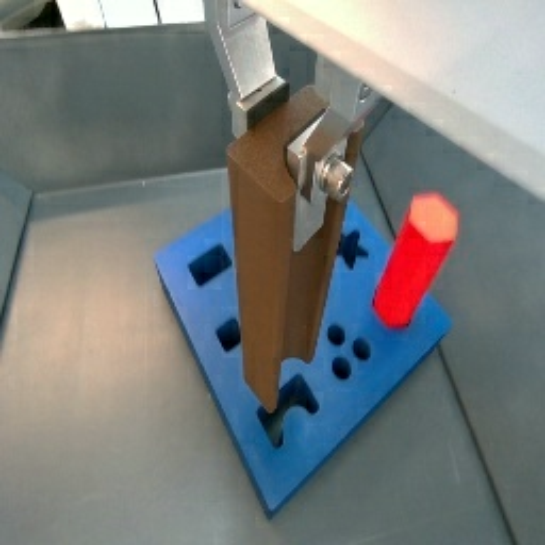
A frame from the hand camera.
The distance between the lens and pixel <47, 226> is 44.3 centimetres.
By my estimate, pixel <199, 350> is 31.8 centimetres from the camera.
From the viewpoint of this photo, pixel <94, 467> is 31.5 centimetres away.
Pixel <222, 326> lies at roughly 33.4 centimetres from the camera.
